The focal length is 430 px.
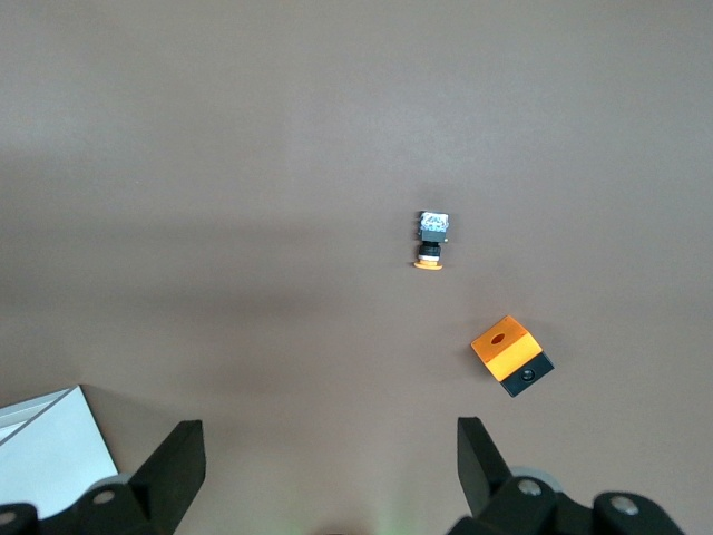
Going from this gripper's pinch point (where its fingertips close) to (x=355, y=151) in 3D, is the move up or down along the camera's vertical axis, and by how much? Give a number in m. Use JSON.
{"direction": "up", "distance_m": 0.218}

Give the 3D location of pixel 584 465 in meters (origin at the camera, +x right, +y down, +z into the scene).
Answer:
(0.362, 0.315, 0.686)

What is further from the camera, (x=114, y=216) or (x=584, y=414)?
(x=584, y=414)

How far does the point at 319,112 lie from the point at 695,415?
0.732 metres

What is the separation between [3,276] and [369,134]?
551mm

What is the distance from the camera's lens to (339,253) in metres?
0.606

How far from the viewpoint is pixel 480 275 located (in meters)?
0.617

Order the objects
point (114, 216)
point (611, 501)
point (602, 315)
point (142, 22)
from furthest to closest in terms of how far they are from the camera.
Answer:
point (602, 315), point (114, 216), point (142, 22), point (611, 501)

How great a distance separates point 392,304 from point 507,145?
269mm

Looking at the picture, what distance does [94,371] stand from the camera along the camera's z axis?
2.092 ft

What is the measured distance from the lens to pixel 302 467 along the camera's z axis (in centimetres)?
68.1

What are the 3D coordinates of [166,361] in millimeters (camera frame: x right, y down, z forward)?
(-286, 137, 636)

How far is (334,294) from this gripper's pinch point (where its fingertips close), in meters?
0.456

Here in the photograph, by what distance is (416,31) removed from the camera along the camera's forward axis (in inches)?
21.43

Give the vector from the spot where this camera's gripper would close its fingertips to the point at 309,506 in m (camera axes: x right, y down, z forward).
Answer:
(-0.071, 0.327, 0.534)

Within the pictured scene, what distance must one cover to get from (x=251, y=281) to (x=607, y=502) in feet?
1.829

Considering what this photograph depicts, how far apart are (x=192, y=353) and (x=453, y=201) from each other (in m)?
0.438

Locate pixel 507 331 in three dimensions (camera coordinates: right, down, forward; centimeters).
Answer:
(20.5, 8.6, 59.5)

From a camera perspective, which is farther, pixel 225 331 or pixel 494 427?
pixel 494 427

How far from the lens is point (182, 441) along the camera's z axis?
5.28 inches

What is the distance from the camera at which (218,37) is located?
543 millimetres

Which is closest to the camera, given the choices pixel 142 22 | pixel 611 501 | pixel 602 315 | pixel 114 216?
pixel 611 501

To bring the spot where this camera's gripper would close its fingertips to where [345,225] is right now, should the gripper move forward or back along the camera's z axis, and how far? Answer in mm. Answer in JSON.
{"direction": "forward", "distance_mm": 434}

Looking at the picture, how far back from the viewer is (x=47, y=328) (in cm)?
62.2

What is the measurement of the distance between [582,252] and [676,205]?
0.144 m

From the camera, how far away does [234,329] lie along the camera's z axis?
2.059 ft

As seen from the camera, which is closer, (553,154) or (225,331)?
(553,154)
